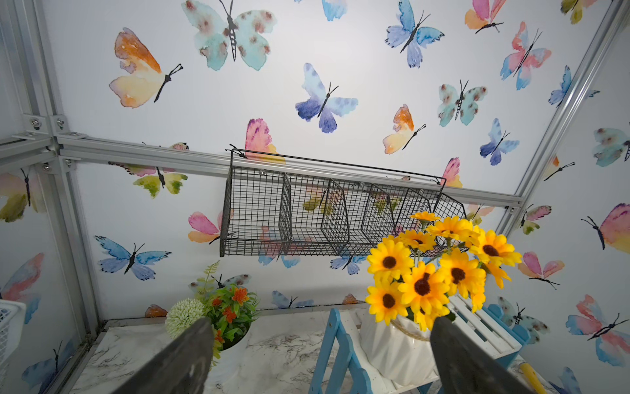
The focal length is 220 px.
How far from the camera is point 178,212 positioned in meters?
0.49

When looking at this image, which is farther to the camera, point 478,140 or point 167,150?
point 478,140

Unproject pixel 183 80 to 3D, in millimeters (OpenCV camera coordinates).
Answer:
(-246, -206, 403)

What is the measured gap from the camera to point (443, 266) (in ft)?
0.68

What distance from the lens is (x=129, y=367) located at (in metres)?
0.45

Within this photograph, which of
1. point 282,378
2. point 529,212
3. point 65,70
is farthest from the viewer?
point 529,212

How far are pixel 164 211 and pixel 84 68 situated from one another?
26.1 cm

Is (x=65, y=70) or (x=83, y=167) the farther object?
(x=83, y=167)

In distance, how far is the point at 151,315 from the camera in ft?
1.85

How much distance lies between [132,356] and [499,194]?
1.05 metres

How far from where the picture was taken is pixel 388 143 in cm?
56.2

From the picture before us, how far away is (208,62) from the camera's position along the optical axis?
40.3 cm

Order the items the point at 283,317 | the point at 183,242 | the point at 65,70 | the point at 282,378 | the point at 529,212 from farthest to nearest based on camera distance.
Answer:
1. the point at 529,212
2. the point at 283,317
3. the point at 183,242
4. the point at 282,378
5. the point at 65,70

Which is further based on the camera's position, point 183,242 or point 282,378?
point 183,242

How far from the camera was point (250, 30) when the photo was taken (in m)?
0.40

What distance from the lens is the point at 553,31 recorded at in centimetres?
56.1

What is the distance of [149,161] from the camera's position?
41.4cm

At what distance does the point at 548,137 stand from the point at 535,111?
0.10 meters

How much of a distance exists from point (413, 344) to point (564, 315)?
0.76 metres

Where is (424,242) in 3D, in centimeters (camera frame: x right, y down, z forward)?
(12.5, 4.5, 25.9)

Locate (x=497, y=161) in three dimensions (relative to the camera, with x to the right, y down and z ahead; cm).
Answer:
(55.7, -11.4, 68.2)

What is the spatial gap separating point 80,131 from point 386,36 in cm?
60.8

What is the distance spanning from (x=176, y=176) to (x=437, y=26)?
639 millimetres
